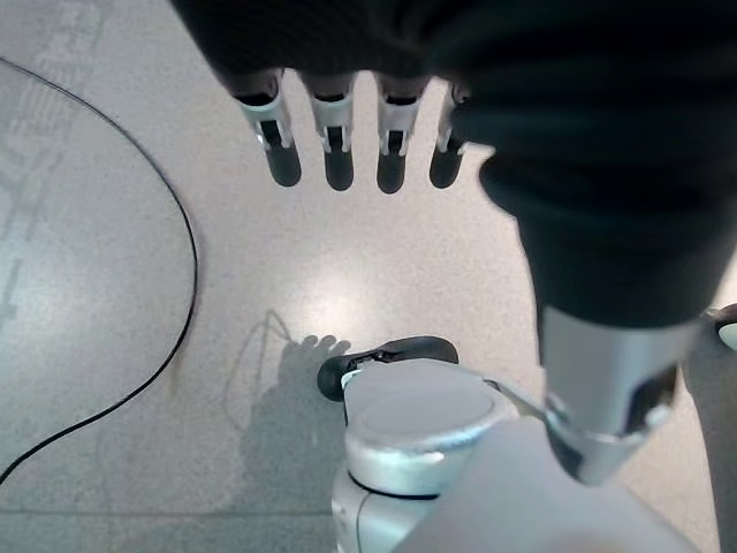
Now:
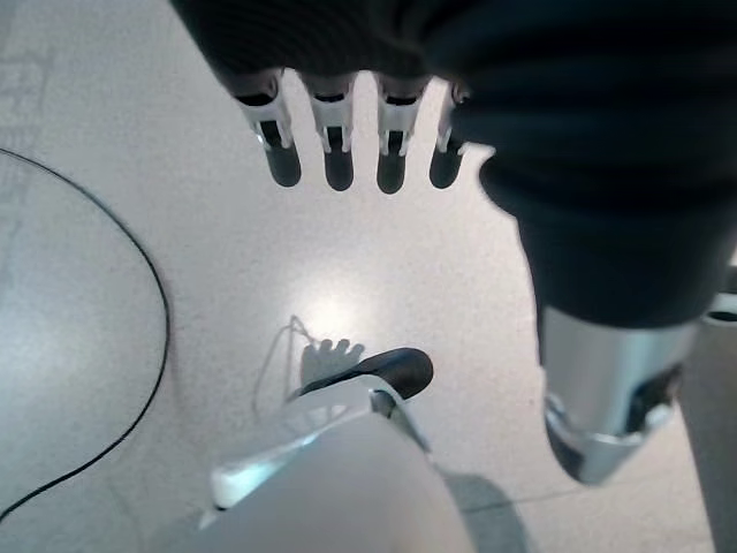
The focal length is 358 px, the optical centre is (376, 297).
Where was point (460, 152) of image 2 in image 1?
on the gripper
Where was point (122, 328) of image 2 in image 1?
[150, 278]
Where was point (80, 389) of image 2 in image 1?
[100, 333]
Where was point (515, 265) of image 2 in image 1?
hidden
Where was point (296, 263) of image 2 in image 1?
[331, 236]
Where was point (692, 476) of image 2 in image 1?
[708, 507]
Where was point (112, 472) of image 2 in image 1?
[122, 420]
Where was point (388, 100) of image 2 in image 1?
on the gripper
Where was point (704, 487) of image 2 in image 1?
[718, 520]
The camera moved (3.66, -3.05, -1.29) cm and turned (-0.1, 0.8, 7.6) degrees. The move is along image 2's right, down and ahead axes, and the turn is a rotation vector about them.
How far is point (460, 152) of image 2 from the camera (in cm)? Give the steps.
Match in image 1: it moves with the camera, so can't triangulate
Depth ~ 16.8 cm
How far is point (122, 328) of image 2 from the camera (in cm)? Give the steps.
Match in image 1: (150, 278)
Lens distortion: small
Corrected for the turn = (150, 278) rotated by (0.1, -0.8, -7.6) degrees = (142, 308)
Parallax in x = 142 - 122 = 20 px
Pixels from centre = 142 - 376 = -234 px
Depth = (focal length * move right - pixels from centre * move ahead) / parallax = (358 * 3.66 - (-234) * (-1.29)) / 20 = (1310.28 - 301.86) / 20 = 1008.42 / 20 = 50.4 cm
